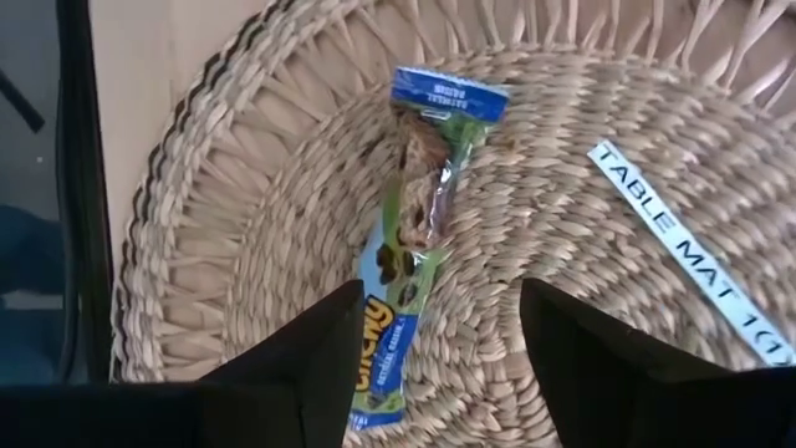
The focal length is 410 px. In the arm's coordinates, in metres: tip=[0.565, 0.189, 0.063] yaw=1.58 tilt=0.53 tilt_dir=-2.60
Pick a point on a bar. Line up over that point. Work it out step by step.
Bar: pixel (417, 237)
Spot straight below the gripper: (472, 284)
Error right in the image ≈ -0.016 m
Error up in the image ≈ 0.017 m
Image right, in the arm's axes = (cos(yaw), sin(yaw)) = (cos(1.58), sin(1.58)) = (-0.009, 1.000)
Image up, in the arm's axes = (-sin(yaw), cos(yaw)) = (-1.000, -0.009)
Move = error right × image right + error up × image up = -0.016 × (-0.009, 1.000) + 0.017 × (-1.000, -0.009) = (-0.017, -0.016) m
Goal = tip + move = (0.565, 0.189) + (-0.017, -0.016) = (0.548, 0.173) m
Distance to move = √((-0.017)² + (-0.016)²) = 0.023 m
Lined up to begin with (within 0.02 m)? 0.023 ≥ 0.02, so no
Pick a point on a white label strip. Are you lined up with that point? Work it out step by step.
White label strip: pixel (667, 230)
Spot straight below the gripper: (472, 284)
Error right in the image ≈ 0.070 m
Error up in the image ≈ 0.020 m
Image right, in the arm's axes = (cos(yaw), sin(yaw)) = (cos(1.58), sin(1.58)) = (-0.009, 1.000)
Image up, in the arm's axes = (-sin(yaw), cos(yaw)) = (-1.000, -0.009)
Move = error right × image right + error up × image up = 0.070 × (-0.009, 1.000) + 0.020 × (-1.000, -0.009) = (-0.021, 0.070) m
Goal = tip + move = (0.565, 0.189) + (-0.021, 0.070) = (0.544, 0.259) m
Distance to move = √((-0.021)² + 0.070²) = 0.073 m
Lined up (within 0.02 m)? 0.073 ≥ 0.02, so no
